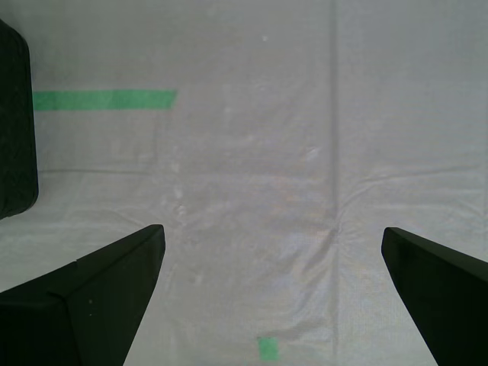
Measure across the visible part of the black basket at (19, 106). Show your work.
Real size ≈ 16.2 cm
Opposite edges: (19, 35), (19, 213)
Size in pixels = 213 − 35 = 178 px
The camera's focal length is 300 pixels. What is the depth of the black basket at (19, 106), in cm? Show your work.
Distance from the camera = focal length × real size / size in pixels = 300 × 16.2 / 178 = 27.3 cm
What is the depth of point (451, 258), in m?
0.078
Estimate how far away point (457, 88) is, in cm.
31.4
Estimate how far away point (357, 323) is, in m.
0.320
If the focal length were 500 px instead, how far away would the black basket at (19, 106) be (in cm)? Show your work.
Distance from the camera = focal length × real size / size in pixels = 500 × 16.2 / 178 = 45.5 cm
